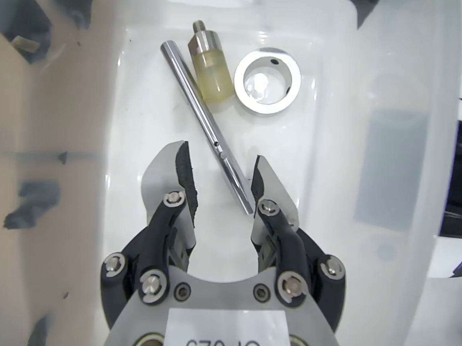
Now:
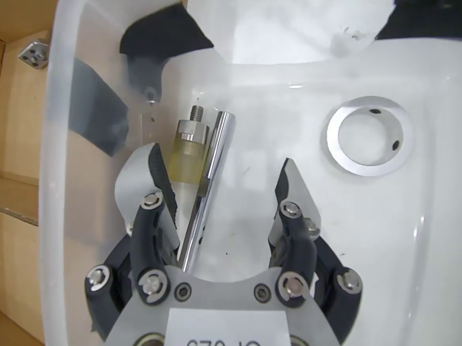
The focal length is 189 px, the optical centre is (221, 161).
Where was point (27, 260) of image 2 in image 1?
out of view
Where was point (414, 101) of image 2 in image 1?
[310, 56]
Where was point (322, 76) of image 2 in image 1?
[241, 27]
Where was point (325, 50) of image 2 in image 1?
[246, 2]
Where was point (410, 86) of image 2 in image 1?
[309, 43]
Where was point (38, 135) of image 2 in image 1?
out of view
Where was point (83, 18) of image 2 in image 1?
out of view
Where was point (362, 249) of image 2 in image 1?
hidden
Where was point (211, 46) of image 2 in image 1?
out of view
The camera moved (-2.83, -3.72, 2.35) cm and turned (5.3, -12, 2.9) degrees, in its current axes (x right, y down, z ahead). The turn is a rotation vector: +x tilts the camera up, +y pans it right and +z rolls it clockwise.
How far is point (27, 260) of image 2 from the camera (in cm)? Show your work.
In image 1: out of view, so can't triangulate
Estimated depth: about 22.0 cm
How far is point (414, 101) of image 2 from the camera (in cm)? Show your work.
In image 1: (310, 56)
Lens distortion: too large to triangulate
Estimated depth: about 11.5 cm
